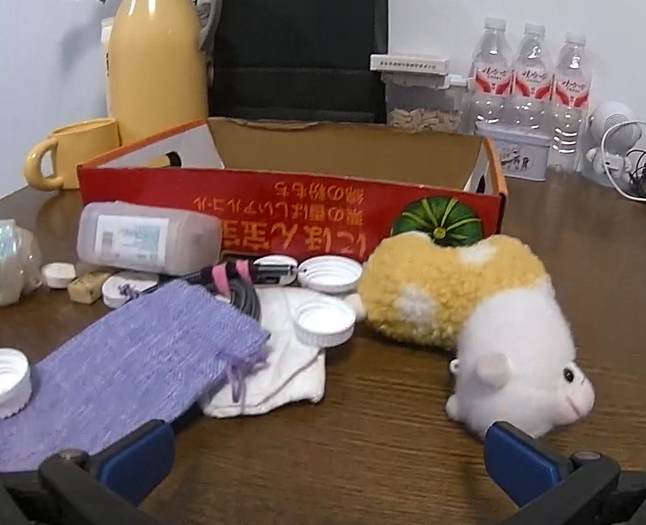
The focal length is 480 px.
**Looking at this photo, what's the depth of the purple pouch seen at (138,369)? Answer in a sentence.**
It's roughly 0.204 m from the lens.

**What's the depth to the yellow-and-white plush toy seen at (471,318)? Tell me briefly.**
Around 0.209 m.

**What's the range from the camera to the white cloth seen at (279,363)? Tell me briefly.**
Somewhere near 0.213 m.

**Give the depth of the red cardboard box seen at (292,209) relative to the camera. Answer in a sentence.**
Its depth is about 0.316 m.

